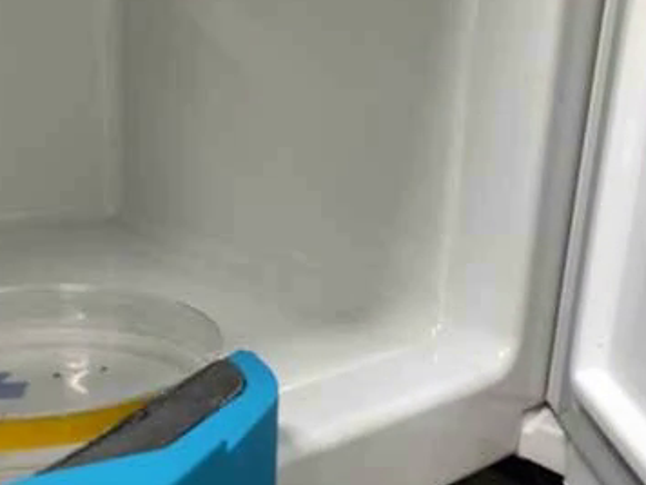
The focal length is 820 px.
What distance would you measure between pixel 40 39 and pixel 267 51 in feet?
0.387

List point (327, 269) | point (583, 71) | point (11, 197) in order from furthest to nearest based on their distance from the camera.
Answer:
point (11, 197)
point (327, 269)
point (583, 71)

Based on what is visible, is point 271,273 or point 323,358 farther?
point 271,273

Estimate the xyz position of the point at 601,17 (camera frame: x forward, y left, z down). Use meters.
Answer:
(0.223, -0.075, -0.061)

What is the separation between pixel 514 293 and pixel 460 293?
20mm

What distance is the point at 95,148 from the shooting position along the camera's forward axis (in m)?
0.392

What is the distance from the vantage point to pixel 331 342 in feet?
0.846

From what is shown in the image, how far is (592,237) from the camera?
8.82 inches

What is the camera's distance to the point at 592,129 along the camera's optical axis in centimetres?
22.6

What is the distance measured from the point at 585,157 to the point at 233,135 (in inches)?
5.97

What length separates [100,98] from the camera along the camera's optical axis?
38.6 centimetres

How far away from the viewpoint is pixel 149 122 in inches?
14.74

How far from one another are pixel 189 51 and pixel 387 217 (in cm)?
12.4

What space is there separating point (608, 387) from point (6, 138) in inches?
11.18

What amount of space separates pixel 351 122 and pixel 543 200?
3.07 inches

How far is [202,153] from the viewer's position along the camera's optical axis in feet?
1.146

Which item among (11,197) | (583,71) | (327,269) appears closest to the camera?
(583,71)

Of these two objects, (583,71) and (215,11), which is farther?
(215,11)

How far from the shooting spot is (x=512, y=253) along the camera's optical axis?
0.807 feet

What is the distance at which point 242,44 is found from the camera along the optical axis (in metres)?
0.322

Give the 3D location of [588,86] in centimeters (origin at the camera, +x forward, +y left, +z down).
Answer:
(22.9, -7.4, -4.3)

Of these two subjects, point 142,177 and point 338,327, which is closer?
point 338,327

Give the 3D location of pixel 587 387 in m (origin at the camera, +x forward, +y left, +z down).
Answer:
(0.216, -0.071, 0.039)
